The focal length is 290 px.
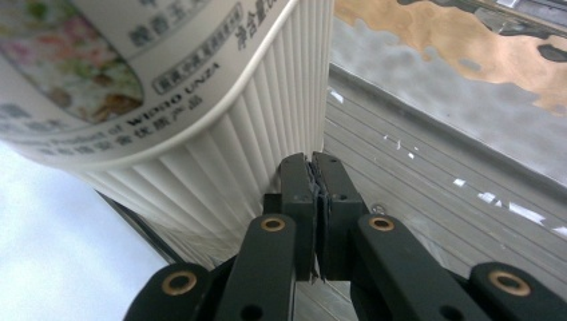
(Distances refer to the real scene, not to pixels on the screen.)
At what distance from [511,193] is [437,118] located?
57 mm

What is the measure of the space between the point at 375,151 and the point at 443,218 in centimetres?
5.2

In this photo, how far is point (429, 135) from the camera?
7.00 inches

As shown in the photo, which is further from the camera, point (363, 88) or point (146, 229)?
point (363, 88)

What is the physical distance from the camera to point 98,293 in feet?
0.493

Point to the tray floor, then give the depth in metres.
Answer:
(427, 201), 0.160 metres

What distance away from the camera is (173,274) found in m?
0.058

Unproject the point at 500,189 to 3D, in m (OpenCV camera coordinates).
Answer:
(0.121, 0.016, 0.160)

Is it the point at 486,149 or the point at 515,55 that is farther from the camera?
the point at 486,149

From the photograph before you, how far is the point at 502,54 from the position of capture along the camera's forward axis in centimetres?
12.9

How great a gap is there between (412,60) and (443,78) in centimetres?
1.9

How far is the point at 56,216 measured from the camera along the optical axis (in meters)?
0.172

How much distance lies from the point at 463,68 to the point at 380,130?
5.5 cm

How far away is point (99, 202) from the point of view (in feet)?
0.569

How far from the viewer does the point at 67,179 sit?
7.16 inches

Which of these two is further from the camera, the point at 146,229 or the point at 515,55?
the point at 146,229

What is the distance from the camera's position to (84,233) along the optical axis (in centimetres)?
16.6

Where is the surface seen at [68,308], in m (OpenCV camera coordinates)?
(-0.110, 0.076, 0.148)

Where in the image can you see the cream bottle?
(201,126)
